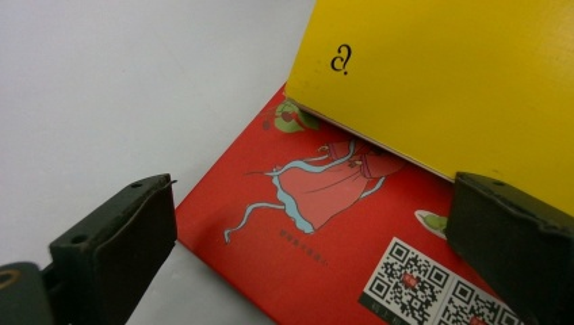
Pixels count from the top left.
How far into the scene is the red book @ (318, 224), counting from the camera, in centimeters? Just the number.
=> 10.4
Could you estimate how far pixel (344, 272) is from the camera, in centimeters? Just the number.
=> 9.7
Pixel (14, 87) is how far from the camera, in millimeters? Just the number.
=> 172
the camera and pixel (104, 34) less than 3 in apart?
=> No
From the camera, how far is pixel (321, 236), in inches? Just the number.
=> 4.0
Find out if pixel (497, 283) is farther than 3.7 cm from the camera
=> Yes
